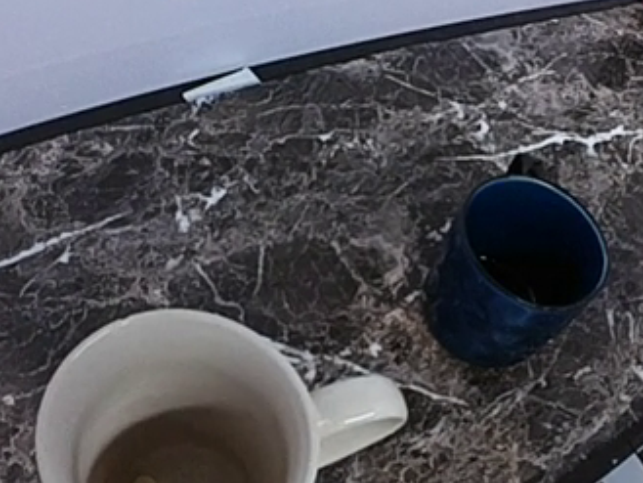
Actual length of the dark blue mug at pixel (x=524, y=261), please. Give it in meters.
0.113
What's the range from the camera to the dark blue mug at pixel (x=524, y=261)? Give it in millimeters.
413
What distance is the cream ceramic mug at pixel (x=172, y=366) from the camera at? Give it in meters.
0.250
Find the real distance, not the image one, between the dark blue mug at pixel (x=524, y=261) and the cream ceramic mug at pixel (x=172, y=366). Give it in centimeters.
24.1
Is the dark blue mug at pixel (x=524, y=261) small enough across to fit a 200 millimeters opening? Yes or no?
yes
